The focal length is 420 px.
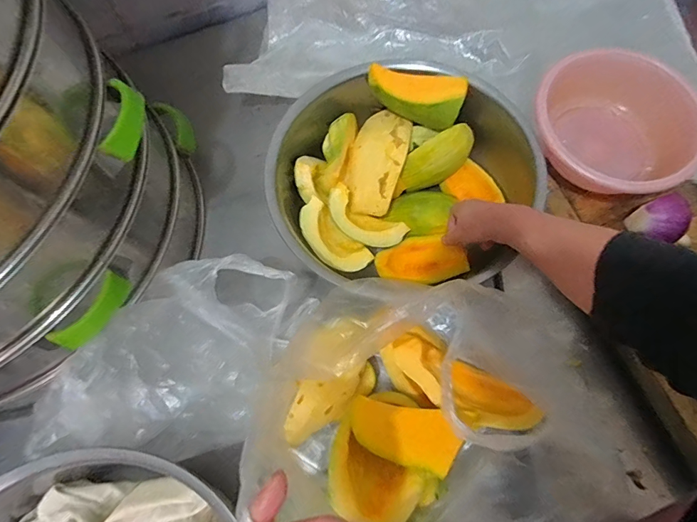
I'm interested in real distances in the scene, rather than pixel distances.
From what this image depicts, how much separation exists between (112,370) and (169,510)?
0.185m

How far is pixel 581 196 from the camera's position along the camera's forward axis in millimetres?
594

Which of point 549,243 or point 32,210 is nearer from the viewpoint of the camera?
point 549,243

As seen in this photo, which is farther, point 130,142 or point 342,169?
point 342,169

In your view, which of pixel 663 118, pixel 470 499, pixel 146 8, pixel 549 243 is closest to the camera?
pixel 549 243

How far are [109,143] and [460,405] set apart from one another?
495 mm

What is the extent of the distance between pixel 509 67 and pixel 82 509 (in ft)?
3.080

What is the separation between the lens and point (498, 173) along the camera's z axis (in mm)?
651

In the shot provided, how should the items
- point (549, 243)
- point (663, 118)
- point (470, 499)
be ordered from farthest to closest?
point (663, 118), point (470, 499), point (549, 243)

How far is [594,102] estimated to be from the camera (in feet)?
2.035

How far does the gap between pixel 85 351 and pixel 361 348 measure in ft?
0.999

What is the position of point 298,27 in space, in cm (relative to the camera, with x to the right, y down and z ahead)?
(-9.0, -44.4, 80.2)

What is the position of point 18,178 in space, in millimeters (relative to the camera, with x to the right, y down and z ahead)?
(-357, -91, 497)

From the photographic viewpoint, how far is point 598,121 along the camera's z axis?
620 mm

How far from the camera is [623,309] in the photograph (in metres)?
0.360

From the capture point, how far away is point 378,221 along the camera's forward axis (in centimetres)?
65.1

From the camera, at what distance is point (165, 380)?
0.503 metres

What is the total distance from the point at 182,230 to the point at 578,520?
2.036 ft

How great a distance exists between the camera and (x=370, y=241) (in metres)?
0.629

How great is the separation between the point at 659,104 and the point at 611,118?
0.070 metres

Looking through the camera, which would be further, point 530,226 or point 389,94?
point 389,94

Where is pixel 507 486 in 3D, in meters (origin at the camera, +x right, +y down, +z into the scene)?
(0.194, 0.272, 0.485)

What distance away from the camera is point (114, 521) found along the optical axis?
517mm
